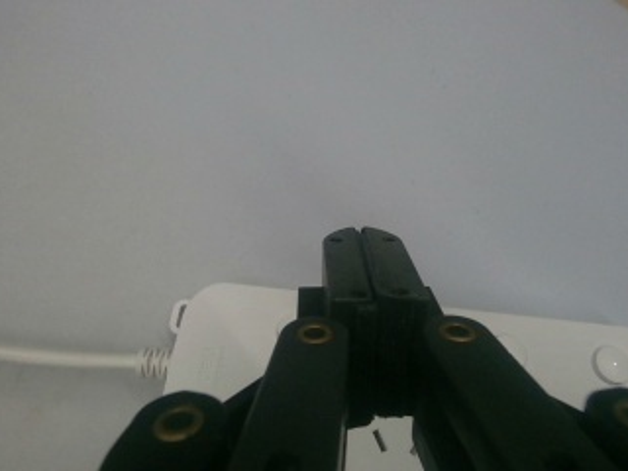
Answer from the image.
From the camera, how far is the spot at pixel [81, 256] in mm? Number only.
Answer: 211
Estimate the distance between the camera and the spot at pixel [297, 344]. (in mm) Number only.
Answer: 68
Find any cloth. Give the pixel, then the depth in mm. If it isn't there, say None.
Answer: None
